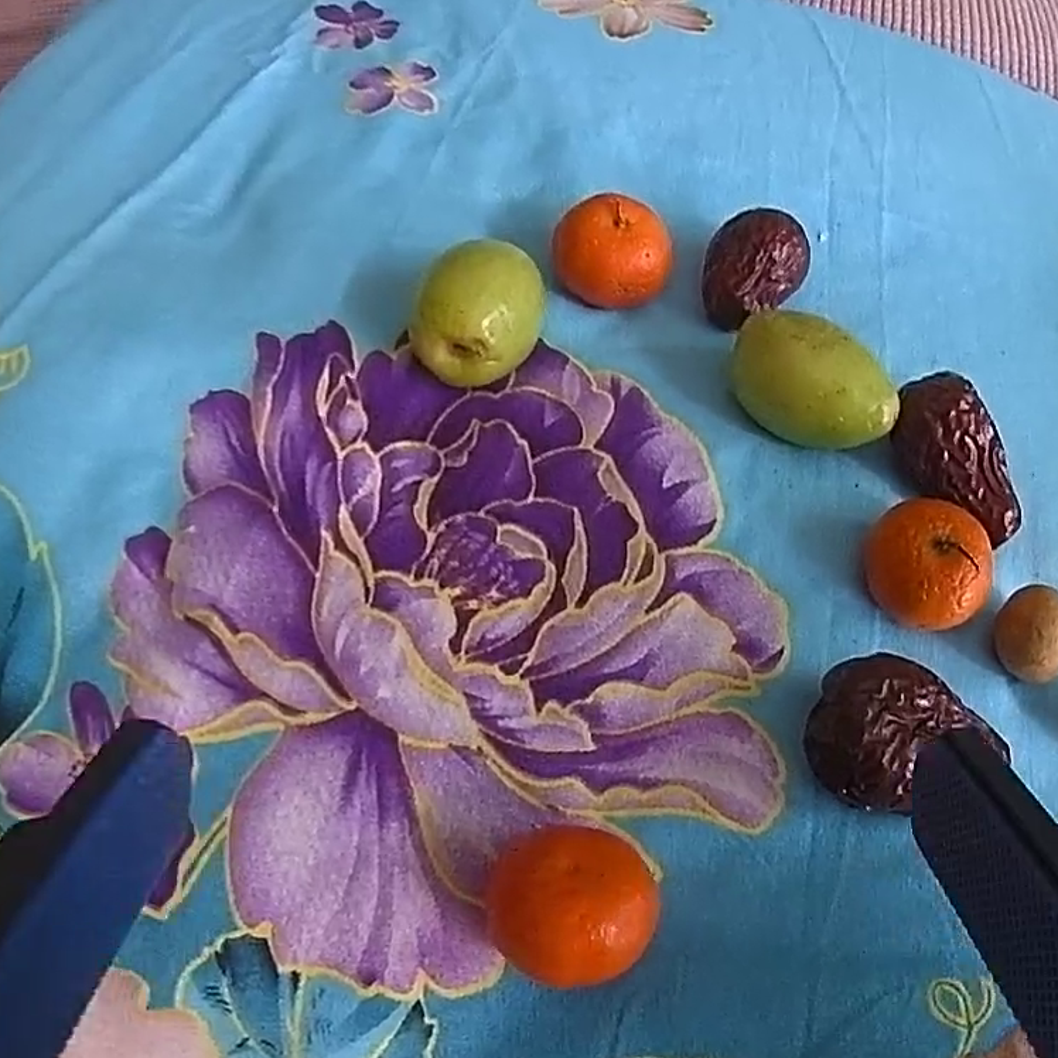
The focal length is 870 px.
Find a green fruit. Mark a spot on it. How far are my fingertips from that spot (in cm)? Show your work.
Where the fingertips would meet: pixel (542, 700), depth: about 13.1 cm
Green fruit: pixel (806, 379), depth: about 23.5 cm
Ahead = object depth - fingertip depth = 23.5 - 13.1 = 10.4 cm
Right of the fingertips: about 7.4 cm
Down from the fingertips: about -6.1 cm
Straight-line distance = sqrt(ahead^2 + right^2 + down^2) = sqrt(10.4^2 + 7.4^2 + (-6.1)^2) = 14.1 cm
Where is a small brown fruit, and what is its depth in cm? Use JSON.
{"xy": [1034, 635], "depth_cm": 19.8}
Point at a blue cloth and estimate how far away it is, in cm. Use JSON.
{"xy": [99, 437], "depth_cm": 23.7}
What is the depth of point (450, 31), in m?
0.391
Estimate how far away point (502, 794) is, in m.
0.186
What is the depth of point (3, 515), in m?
0.218
